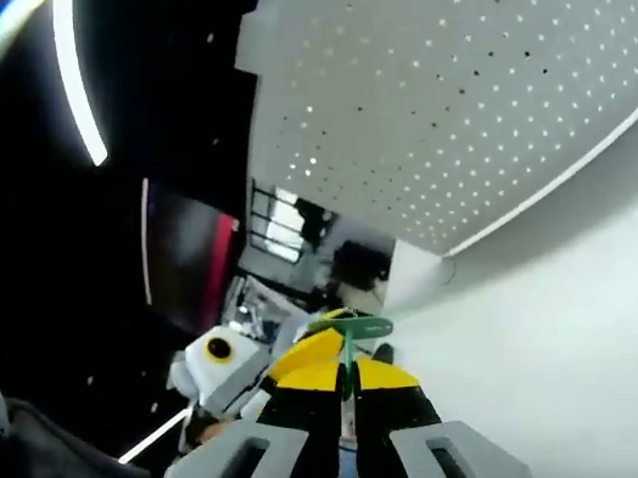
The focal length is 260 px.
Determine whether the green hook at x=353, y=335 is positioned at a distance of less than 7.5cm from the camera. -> No
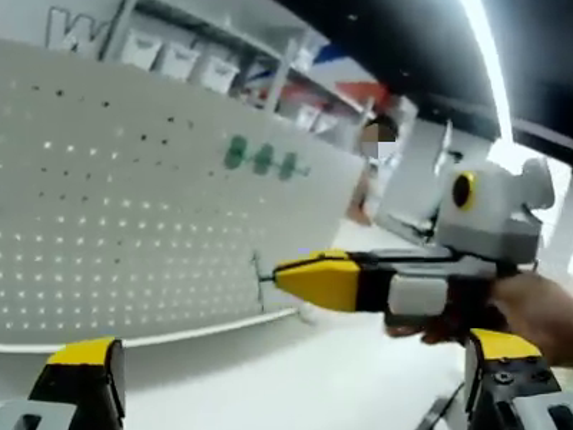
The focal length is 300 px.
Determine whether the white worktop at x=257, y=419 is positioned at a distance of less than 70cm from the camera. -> Yes
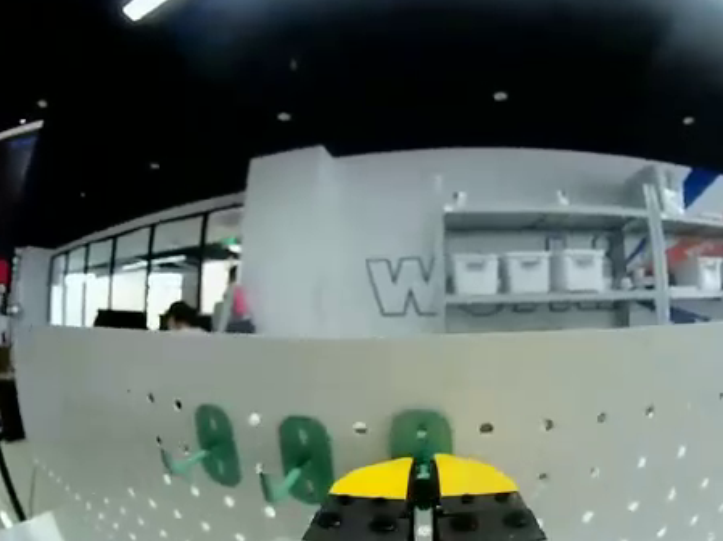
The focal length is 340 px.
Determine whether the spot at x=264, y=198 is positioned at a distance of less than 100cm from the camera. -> No
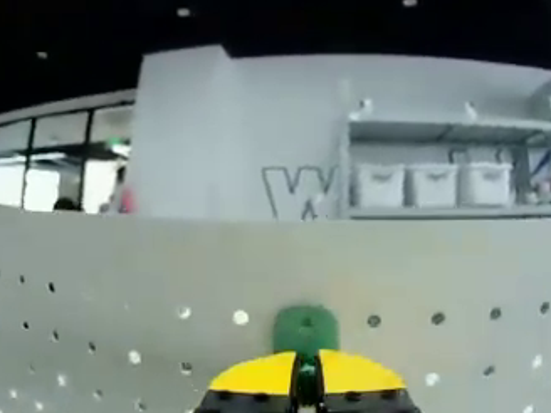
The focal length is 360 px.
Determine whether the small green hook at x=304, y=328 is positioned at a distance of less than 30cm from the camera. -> Yes
